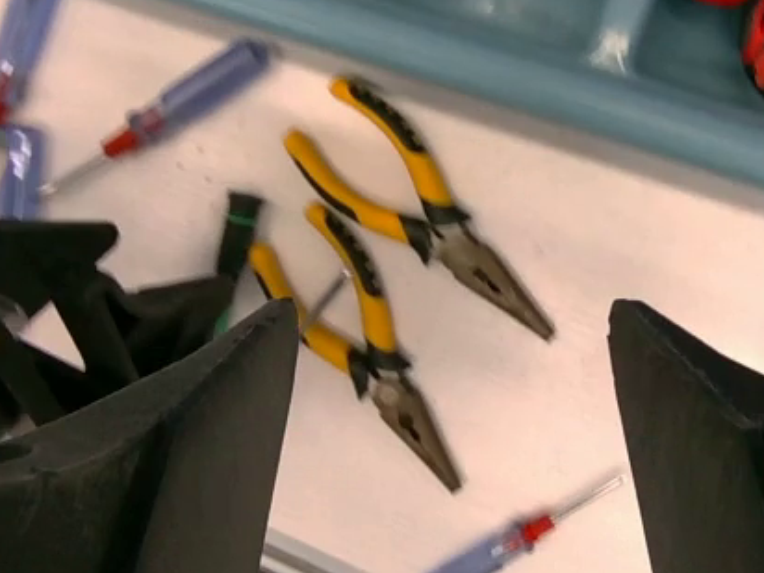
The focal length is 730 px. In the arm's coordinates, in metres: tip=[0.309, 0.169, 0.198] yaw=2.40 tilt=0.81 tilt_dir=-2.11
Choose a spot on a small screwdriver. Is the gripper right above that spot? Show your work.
Small screwdriver: pixel (197, 95)
Where the gripper would land: (546, 230)
Gap right in the image ≈ -0.178 m
Gap up in the image ≈ 0.070 m
Image right, in the arm's axes = (cos(yaw), sin(yaw)) = (cos(2.40), sin(2.40)) = (-0.737, 0.675)
Image up, in the arm's axes = (-sin(yaw), cos(yaw)) = (-0.675, -0.737)
Move = gap right · image right + gap up · image up = -0.178 · (-0.737, 0.675) + 0.070 · (-0.675, -0.737) = (0.084, -0.172) m
New position = tip + move = (0.309, 0.169) + (0.084, -0.172) = (0.393, -0.003) m
Length of the move = √(0.084² + (-0.172)²) = 0.191 m
Lined up (within 0.02 m)? 0.191 ≥ 0.02, so no
